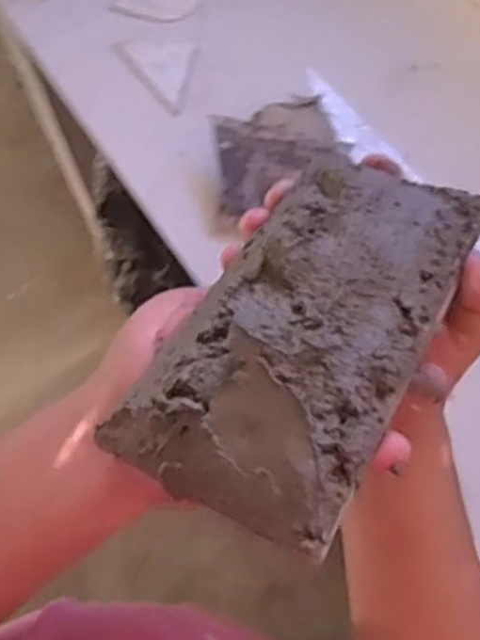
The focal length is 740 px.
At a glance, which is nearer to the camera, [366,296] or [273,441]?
[273,441]

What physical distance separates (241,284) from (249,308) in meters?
0.012

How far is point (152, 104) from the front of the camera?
2.662 feet

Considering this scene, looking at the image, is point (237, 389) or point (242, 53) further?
point (242, 53)

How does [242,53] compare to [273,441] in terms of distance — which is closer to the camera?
[273,441]

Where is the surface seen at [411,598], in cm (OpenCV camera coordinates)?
(8.5, 13.5, 38.5)

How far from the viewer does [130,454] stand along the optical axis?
295 mm

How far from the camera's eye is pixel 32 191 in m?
1.770

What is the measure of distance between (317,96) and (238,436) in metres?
0.602

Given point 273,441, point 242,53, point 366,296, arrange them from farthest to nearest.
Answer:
point 242,53
point 366,296
point 273,441

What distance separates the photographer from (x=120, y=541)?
4.750ft

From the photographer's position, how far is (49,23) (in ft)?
2.944

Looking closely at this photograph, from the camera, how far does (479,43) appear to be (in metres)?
0.822

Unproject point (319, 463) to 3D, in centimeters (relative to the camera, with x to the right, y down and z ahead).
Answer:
(2.8, 5.0, 27.1)

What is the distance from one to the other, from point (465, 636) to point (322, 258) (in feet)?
0.654

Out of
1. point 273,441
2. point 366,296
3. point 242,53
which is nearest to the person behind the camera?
point 273,441

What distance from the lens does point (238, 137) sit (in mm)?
730

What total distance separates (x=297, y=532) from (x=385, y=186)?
6.67 inches

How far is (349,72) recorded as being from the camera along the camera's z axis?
814 millimetres

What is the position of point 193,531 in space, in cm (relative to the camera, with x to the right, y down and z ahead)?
(-8.5, 38.7, 145.3)

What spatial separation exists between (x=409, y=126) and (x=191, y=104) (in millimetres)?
241

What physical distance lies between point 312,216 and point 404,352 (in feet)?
0.250

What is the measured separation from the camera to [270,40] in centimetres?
84.3
